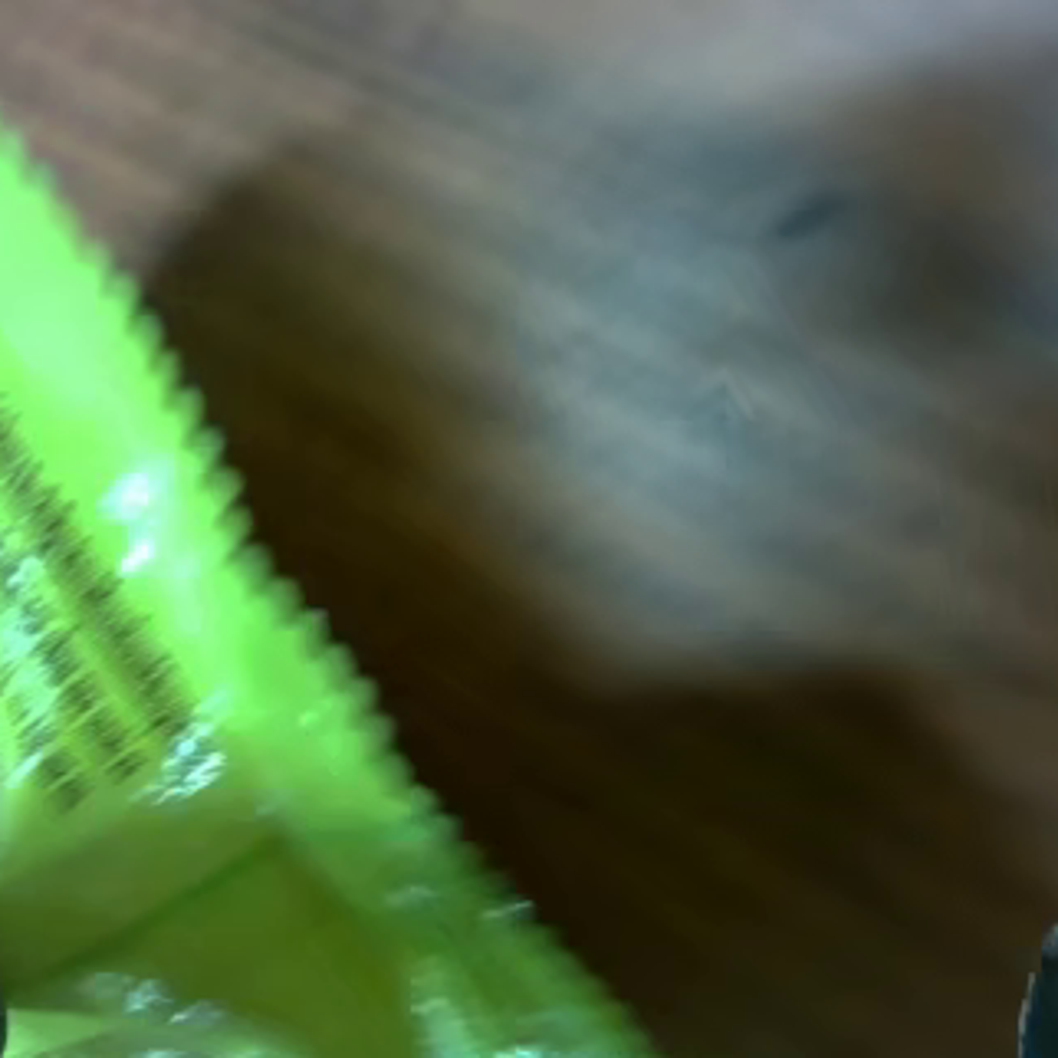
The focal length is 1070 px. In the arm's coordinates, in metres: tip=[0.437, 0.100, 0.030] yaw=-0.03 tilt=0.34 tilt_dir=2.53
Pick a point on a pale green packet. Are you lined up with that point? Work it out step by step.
Pale green packet: at (307, 1016)
Where the gripper would land: (523, 939)
Gap right in the image ≈ -0.019 m
Gap up in the image ≈ -0.007 m
Image right, in the arm's axes = (cos(yaw), sin(yaw)) = (cos(-0.03), sin(-0.03)) = (1.000, -0.030)
Image up, in the arm's axes = (-sin(yaw), cos(yaw)) = (0.030, 1.000)
Move = gap right × image right + gap up × image up = -0.019 × (1.000, -0.030) + (-0.007) × (0.030, 1.000) = (-0.019, -0.006) m
Target = tip + move = (0.437, 0.100) + (-0.019, -0.006) = (0.418, 0.094) m
Length of the move = √((-0.019)² + (-0.006)²) = 0.01992 m
Lined up (within 0.02 m)? 0.01992 < 0.02, so yes
